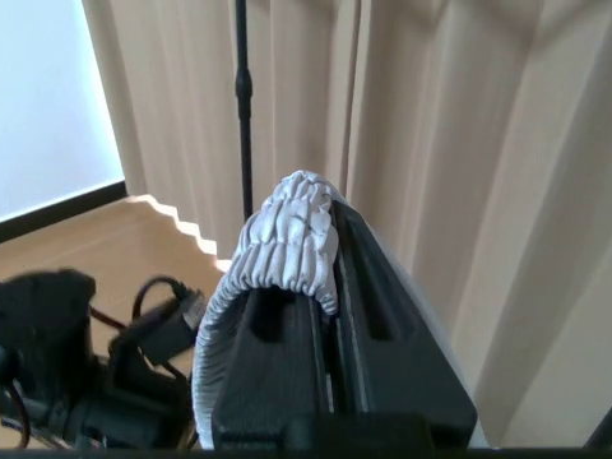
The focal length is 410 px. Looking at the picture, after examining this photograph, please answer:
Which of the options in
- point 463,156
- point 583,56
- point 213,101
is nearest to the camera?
point 583,56

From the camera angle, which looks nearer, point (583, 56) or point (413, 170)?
point (583, 56)

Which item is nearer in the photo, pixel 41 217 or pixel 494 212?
pixel 494 212

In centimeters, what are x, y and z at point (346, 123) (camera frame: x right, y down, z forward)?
(8.2, -21.8, 85.6)

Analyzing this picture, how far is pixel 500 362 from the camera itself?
0.899m

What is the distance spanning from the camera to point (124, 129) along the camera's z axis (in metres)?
1.459

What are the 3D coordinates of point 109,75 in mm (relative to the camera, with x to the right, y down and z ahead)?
(-654, -511, 1338)

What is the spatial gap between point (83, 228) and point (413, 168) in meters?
1.489

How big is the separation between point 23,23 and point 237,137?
41.74 inches

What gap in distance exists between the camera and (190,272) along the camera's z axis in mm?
1493

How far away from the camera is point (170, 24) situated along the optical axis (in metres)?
0.988

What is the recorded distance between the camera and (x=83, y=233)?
1700 mm

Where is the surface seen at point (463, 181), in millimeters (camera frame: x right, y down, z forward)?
(274, -83, 736)

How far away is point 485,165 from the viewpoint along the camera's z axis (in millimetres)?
688

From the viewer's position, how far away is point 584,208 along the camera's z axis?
2.131 feet

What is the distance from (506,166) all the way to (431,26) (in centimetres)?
25.1

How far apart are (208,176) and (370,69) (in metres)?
0.636

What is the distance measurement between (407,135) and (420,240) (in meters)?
0.223

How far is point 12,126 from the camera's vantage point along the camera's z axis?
157.6 cm

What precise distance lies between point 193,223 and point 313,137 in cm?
81.2

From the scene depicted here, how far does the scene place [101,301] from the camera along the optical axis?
139.3 centimetres

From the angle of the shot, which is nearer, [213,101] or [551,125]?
[551,125]

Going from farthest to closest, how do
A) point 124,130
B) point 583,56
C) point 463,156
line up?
point 124,130
point 463,156
point 583,56
